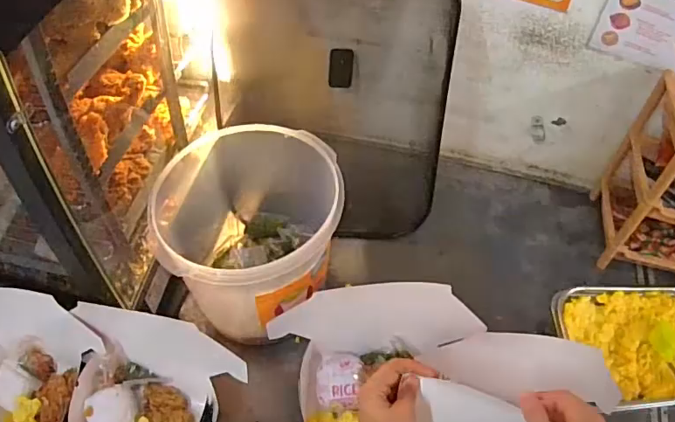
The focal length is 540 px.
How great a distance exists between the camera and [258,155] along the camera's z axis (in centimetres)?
92.2

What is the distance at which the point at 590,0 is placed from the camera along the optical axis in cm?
70.3

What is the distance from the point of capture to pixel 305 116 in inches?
40.58

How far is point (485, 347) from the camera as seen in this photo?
0.691 meters

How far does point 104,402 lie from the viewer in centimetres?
67.3

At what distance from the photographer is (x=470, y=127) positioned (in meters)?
0.968

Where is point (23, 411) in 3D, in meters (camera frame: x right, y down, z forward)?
(-0.480, 0.253, 0.650)

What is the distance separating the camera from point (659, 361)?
2.321 ft

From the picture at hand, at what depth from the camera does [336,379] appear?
68.8cm

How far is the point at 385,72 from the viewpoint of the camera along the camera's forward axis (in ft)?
2.966

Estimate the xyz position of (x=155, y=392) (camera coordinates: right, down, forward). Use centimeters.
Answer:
(-26.3, 23.5, 68.6)
